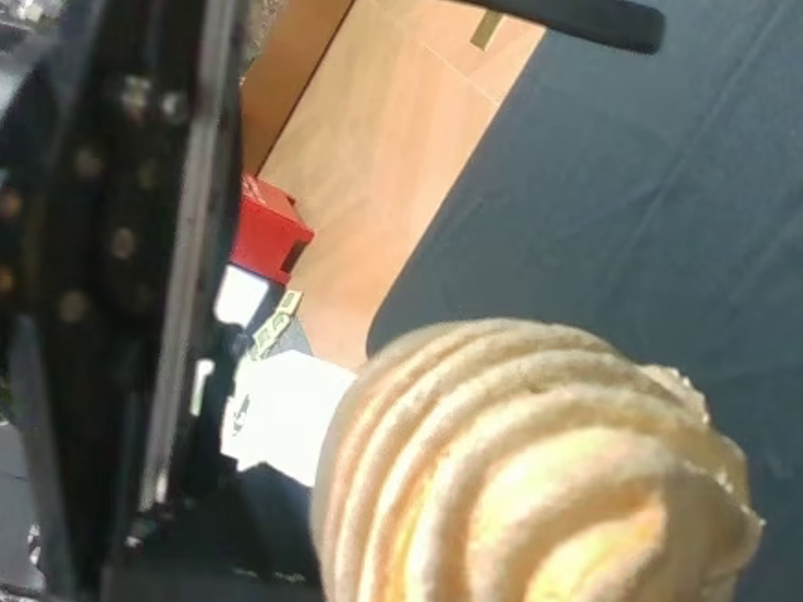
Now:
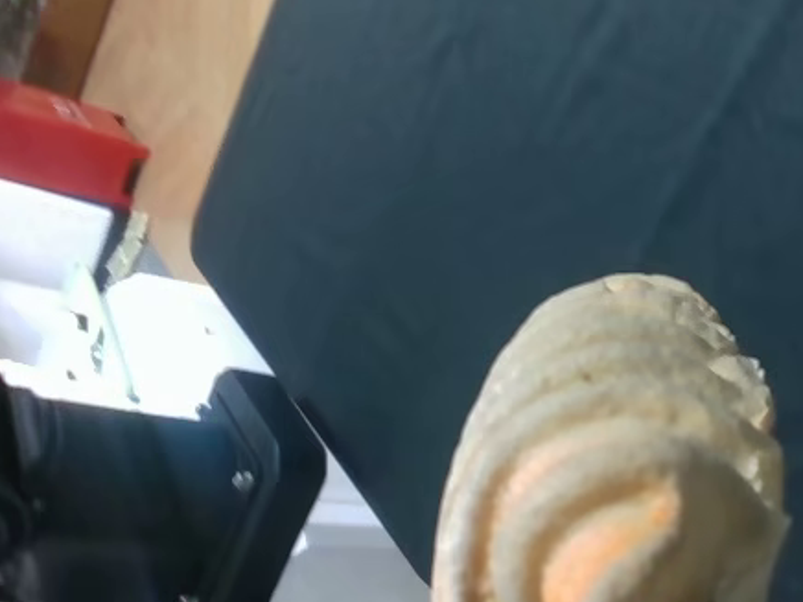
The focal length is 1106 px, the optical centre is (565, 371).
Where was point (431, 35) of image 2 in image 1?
[636, 185]
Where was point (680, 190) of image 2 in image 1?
out of view
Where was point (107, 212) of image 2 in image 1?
[266, 286]
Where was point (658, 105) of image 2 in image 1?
out of view
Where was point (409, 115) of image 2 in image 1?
[603, 254]
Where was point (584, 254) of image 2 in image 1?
[763, 418]
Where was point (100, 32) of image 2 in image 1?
[289, 118]
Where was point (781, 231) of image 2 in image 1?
out of view
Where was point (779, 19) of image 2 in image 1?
out of view
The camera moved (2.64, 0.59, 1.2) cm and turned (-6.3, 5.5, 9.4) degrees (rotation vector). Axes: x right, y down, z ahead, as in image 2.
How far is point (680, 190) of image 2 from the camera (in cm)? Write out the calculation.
Match in image 1: out of view, so can't triangulate
Estimated depth ~ 39.9 cm
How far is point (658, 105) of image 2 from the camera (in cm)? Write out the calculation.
Match in image 1: out of view, so can't triangulate
Estimated depth ~ 41.5 cm
